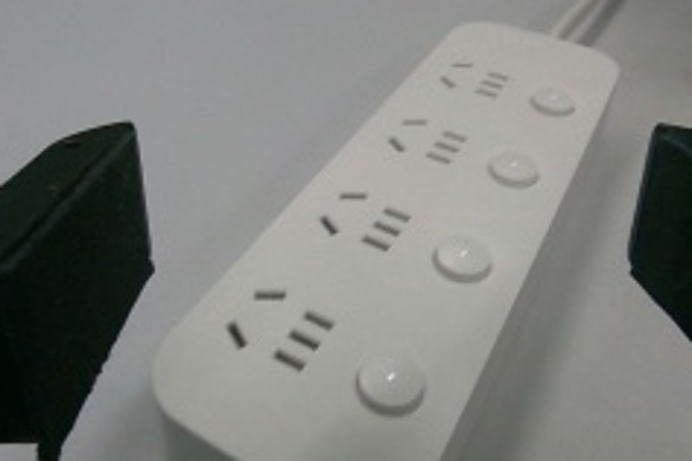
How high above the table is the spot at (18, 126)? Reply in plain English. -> It's 0 millimeters up.
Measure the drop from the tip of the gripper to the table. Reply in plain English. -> I'd estimate 88 millimeters.
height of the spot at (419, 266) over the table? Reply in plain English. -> It's 29 millimeters up.
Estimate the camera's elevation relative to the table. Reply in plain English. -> It's 156 millimeters up.
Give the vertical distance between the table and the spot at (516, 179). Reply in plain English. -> It's 31 millimeters up.
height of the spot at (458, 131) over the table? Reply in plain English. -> It's 30 millimeters up.
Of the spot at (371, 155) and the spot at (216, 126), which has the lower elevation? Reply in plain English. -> It's the spot at (216, 126).
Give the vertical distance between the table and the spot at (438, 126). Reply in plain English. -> It's 30 millimeters up.
